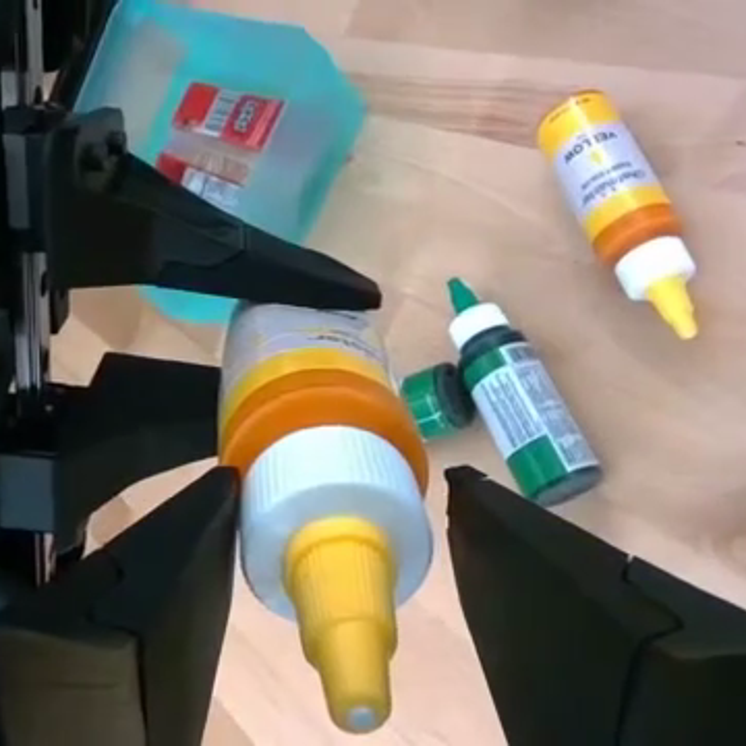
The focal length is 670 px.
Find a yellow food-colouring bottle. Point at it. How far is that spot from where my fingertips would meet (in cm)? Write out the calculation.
Where the fingertips would meet: at (340, 497), depth ~ 11.0 cm
Yellow food-colouring bottle: at (320, 434), depth ~ 10.2 cm
Ahead = object depth - fingertip depth = 10.2 - 11.0 = -0.8 cm
Right of the fingertips ~ -0.4 cm
Down from the fingertips ~ -1.1 cm
Straight-line distance = sqrt(ahead**2 + right**2 + down**2) = sqrt((-0.8)**2 + (-0.4)**2 + (-1.1)**2) = 1.4 cm
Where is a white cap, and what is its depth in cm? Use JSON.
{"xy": [660, 260], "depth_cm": 27.0}
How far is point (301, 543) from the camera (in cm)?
9.2
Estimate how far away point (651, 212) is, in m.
0.274
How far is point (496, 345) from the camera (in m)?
0.309
